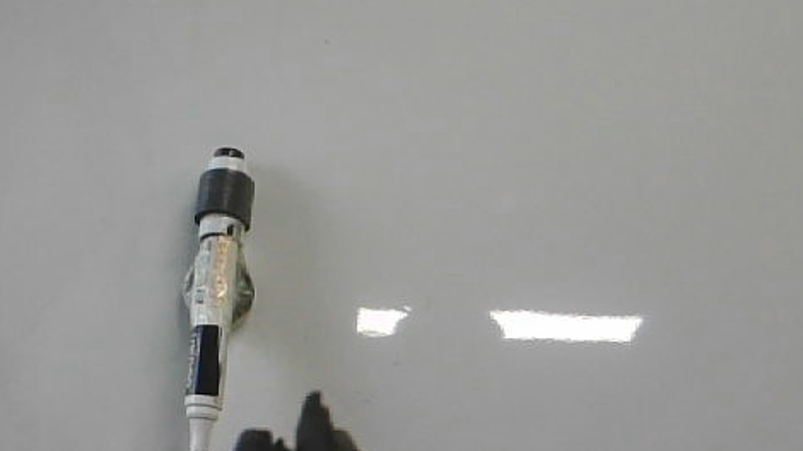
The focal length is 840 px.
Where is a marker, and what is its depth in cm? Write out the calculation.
Position in the image: (219, 286)
Endpoints: (217, 418), (221, 149)
Size in pixels = sqrt((221 - 217)^2 + (418 - 149)^2) = 269 px
Actual size: about 11.4 cm
Distance from the camera = focal length * actual size / size in pixels = 840 * 11.4 / 269 = 35.6 cm
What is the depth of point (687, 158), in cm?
37.0
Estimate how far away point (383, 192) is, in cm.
37.0
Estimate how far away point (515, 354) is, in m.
0.36
